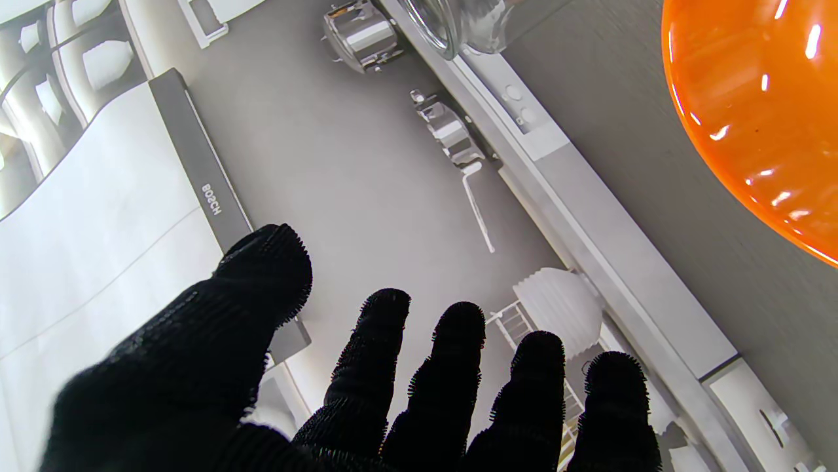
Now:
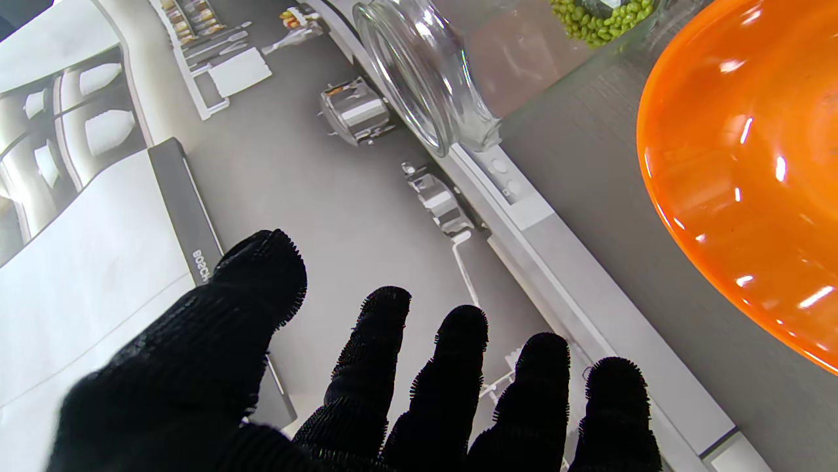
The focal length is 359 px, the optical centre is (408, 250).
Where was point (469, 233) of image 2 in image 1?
[479, 164]
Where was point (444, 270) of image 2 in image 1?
[453, 202]
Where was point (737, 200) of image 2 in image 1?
[763, 90]
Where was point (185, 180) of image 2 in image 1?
[189, 113]
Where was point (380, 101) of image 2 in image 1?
[387, 23]
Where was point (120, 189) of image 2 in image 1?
[125, 123]
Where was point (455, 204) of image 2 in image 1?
[466, 134]
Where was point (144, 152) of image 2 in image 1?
[145, 85]
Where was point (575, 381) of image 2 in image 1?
[581, 308]
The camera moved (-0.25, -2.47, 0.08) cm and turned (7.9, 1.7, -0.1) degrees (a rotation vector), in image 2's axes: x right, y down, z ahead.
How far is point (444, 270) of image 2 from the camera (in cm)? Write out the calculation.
In image 1: (453, 202)
Lens distortion: small
With the camera's turn undone = (453, 202) rotated by (-7.9, -1.7, 0.1) degrees = (442, 252)
Disparity in y = 252 − 270 = -18 px
Pixels from centre = 252 − 250 = 2 px
Depth = (focal length × move down − pixels from centre × move ahead) / disparity = (359 × (-2.47) − 2 × 0.08) / (-18) = (-886.73 − 0.16) / (-18) = -886.89 / (-18) = 49.3 cm
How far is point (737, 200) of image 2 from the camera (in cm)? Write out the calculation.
In image 1: (763, 90)
Lens distortion: small
With the camera's turn undone = (763, 90) rotated by (-7.9, -1.7, 0.1) degrees = (727, 150)
Disparity in y = 150 − 200 = -50 px
Pixels from centre = 150 − 250 = -100 px
Depth = (focal length × move down − pixels from centre × move ahead) / disparity = (359 × (-2.47) − (-100) × 0.08) / (-50) = (-886.73 − (-8)) / (-50) = -878.73 / (-50) = 17.6 cm
